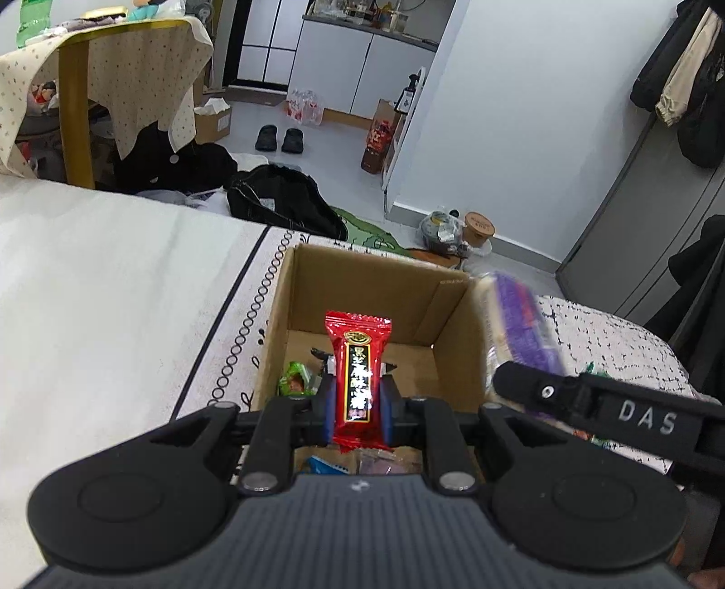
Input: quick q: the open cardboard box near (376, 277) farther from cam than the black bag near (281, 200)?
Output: No.
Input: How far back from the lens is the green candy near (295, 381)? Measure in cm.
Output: 22.1 centimetres.
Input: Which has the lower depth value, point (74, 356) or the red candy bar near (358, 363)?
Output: The red candy bar near (358, 363).
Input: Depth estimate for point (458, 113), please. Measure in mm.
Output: 1080 millimetres.
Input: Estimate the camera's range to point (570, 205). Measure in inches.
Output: 49.1 inches.
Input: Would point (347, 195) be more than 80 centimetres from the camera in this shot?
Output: Yes.
